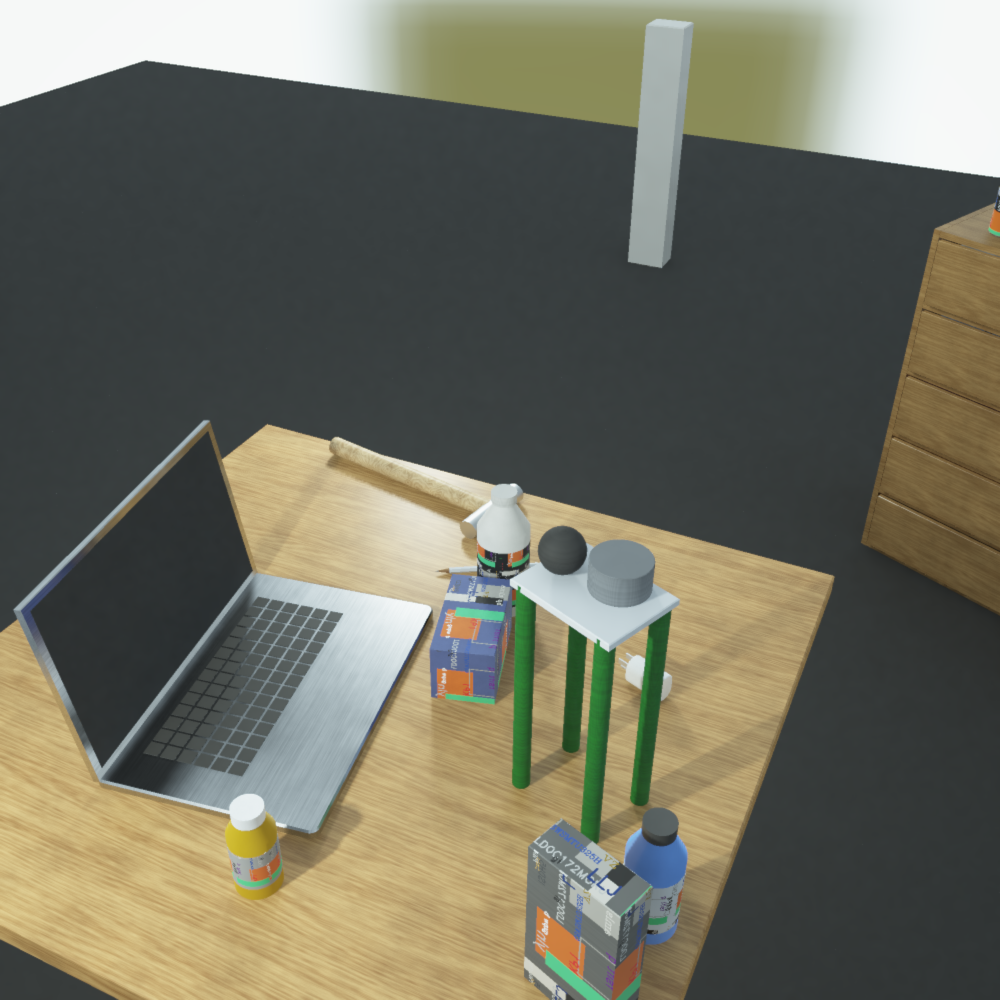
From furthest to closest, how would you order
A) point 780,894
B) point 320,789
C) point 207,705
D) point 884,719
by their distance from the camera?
point 884,719 → point 780,894 → point 207,705 → point 320,789

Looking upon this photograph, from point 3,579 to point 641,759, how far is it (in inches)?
76.53

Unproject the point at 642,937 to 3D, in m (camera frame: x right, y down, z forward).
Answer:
(0.109, 0.336, 0.860)

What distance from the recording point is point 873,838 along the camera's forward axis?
6.458 ft

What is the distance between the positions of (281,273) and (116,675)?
3.07 metres

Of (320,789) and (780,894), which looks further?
(780,894)

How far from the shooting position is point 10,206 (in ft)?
14.97

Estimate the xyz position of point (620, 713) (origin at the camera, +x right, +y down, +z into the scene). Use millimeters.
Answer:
(131, 232, 1218)

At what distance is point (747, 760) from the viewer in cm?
116.3

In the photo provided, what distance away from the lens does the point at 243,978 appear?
3.131 feet

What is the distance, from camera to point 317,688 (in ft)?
4.03

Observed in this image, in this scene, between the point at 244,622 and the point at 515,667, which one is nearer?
the point at 515,667

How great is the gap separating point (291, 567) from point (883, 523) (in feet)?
5.43

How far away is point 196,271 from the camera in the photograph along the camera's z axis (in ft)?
13.20

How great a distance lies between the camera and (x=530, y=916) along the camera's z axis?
90.5 cm

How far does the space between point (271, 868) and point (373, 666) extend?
29.7 centimetres

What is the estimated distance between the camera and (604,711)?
972mm
